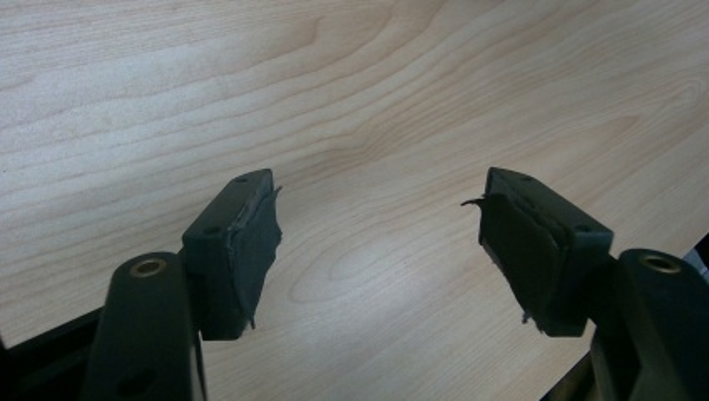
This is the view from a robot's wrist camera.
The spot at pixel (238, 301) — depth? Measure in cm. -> 7.8
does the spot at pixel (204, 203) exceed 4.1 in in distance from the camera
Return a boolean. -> True
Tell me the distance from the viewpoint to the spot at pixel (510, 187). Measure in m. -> 0.094
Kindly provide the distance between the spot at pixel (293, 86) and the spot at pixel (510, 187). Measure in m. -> 0.131
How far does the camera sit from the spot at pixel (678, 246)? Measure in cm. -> 30.0
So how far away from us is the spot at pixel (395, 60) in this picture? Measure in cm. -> 21.5
